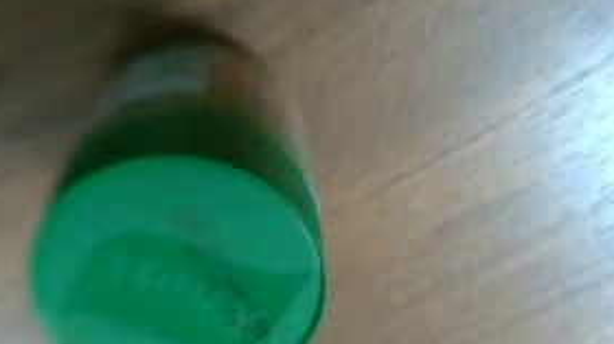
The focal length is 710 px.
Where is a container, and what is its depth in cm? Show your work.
Location: (180, 250)
Opposite edges: (44, 220), (319, 220)
Size in pixels = 319 − 44 = 275 px
True size ≈ 5.7 cm
Depth = focal length × true size / size in pixels = 710 × 5.7 / 275 = 14.7 cm
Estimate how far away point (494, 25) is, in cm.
21.1
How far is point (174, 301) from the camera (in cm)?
15.6
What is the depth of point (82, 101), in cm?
22.5
